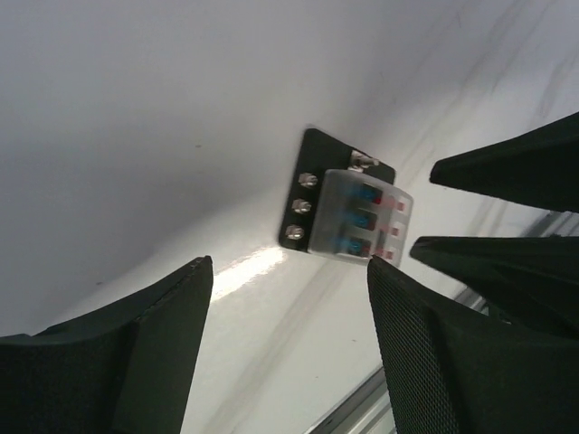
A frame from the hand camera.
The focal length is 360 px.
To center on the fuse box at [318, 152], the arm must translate right.
